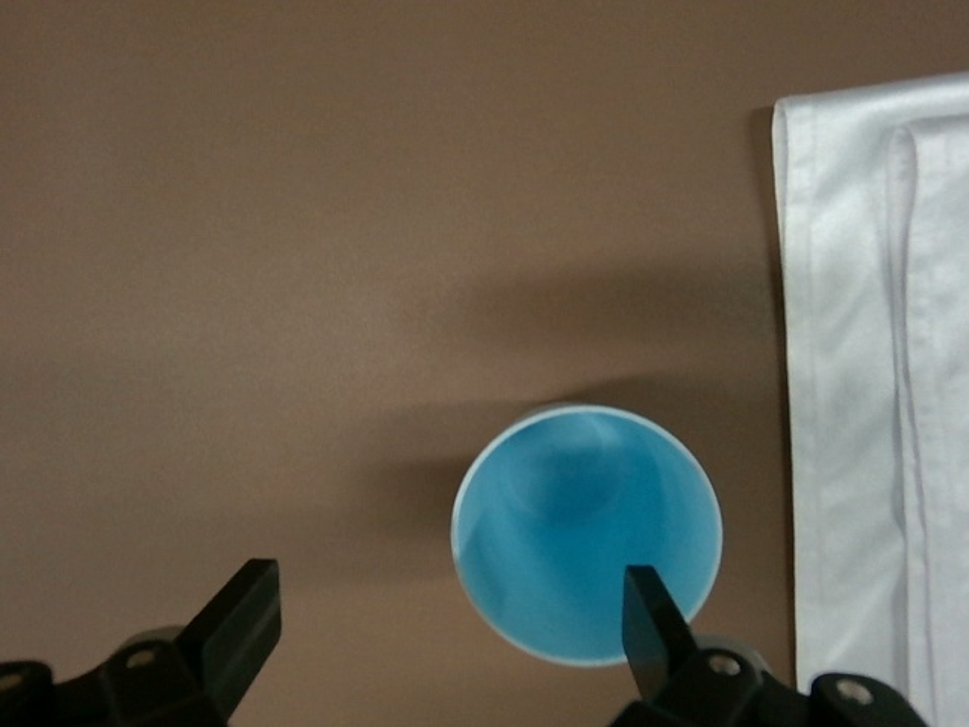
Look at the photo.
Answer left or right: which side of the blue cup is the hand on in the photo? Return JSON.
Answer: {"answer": "left"}
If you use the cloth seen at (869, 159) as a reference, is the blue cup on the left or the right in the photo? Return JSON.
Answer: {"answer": "left"}
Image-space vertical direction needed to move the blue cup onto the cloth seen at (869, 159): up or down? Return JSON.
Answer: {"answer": "up"}
